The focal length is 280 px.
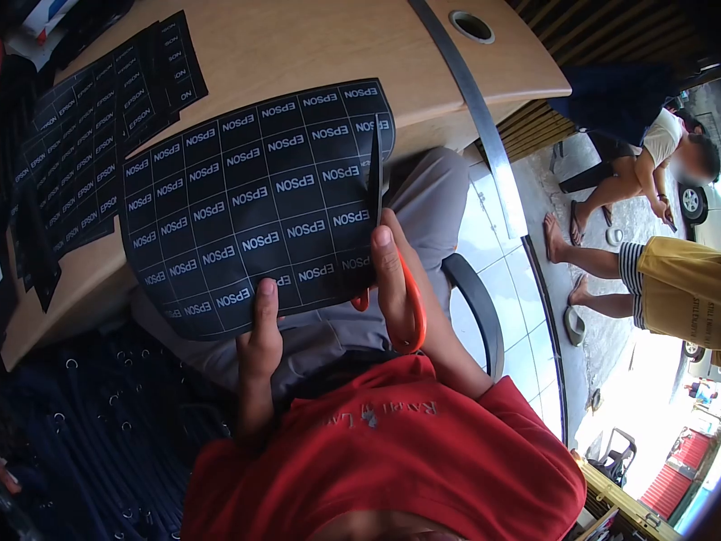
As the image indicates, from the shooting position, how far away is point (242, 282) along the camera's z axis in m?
0.225

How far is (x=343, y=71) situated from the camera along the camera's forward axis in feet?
0.741

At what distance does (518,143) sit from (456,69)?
75.3 centimetres

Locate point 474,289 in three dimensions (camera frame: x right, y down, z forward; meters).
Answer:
(0.201, 0.033, 0.456)

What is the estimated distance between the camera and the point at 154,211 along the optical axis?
208 mm

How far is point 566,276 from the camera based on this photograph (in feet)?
3.778

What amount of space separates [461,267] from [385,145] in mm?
296

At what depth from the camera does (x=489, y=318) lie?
1.437ft

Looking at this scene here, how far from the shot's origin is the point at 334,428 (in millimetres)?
257

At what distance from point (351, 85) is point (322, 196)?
12.1 cm

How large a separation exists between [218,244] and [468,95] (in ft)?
0.966

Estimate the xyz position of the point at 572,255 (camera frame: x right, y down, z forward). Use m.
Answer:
(1.014, -0.075, 1.033)

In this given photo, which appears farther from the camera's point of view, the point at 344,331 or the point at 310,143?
the point at 344,331

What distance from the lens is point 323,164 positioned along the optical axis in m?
0.222

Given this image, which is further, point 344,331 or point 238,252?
point 344,331

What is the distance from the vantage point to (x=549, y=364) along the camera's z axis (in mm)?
1118

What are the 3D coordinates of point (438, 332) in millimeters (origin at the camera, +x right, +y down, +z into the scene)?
(73, 57, 247)

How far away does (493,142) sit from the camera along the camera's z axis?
247mm

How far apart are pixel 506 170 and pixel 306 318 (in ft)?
1.195

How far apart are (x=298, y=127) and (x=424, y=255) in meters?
0.298
